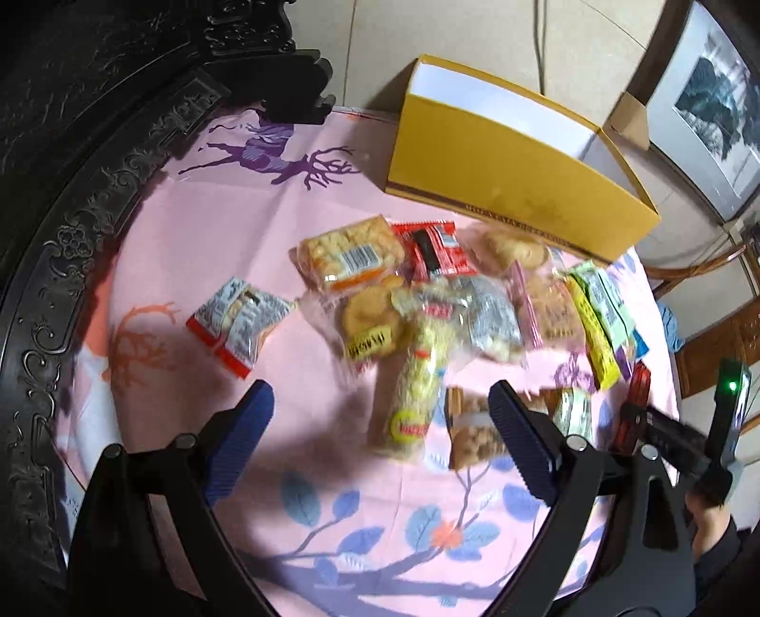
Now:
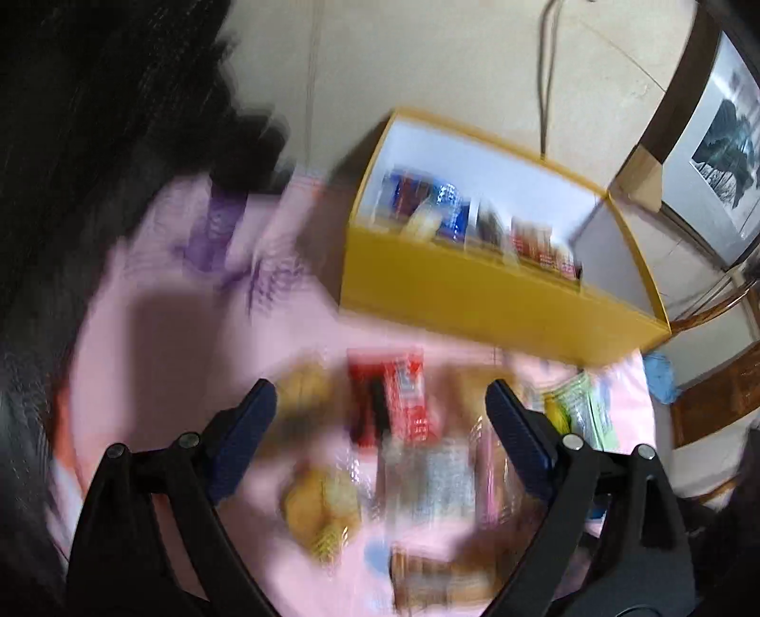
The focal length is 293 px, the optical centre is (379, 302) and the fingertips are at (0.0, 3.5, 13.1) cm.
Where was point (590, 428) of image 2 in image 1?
[605, 299]
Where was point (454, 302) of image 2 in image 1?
[482, 170]
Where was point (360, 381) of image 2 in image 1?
[407, 235]
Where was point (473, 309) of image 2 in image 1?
[497, 179]
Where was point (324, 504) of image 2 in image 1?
[388, 303]
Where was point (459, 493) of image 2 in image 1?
[505, 312]
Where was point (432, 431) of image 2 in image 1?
[473, 269]
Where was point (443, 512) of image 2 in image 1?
[495, 337]
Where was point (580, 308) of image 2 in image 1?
[581, 181]
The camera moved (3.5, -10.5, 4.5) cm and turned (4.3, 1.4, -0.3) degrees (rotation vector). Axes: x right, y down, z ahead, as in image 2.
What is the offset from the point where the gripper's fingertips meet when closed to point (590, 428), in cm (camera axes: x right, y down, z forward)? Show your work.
Same point in image 1: (605, 299)
Lens distortion: too large to triangulate
Estimated depth ≈ 21.3 cm
Right of the camera ≈ 20.8 cm
Down from the camera ≈ 12.5 cm
From the fingertips = (right, down, depth) − fingertips = (20.8, 12.5, 21.3) − (0.0, 3.5, 13.1) = (20.8, 9.0, 8.2) cm
Is that point where the fingertips would close? no
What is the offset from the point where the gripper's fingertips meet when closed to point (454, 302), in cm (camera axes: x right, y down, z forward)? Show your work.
Same point in image 1: (482, 170)
Lens distortion: too large to triangulate
Estimated depth ≈ 21.3 cm
Right of the camera = (x − centre x) × depth / focal length = (454 − 379) × 21.3 / 293 = 5.5 cm
Down from the camera = (y − centre y) × depth / focal length = (302 − 302) × 21.3 / 293 = 0.0 cm
From the fingertips = (right, down, depth) − fingertips = (5.5, 0.0, 21.3) − (0.0, 3.5, 13.1) = (5.5, -3.5, 8.2) cm
Is that point where the fingertips would close? no
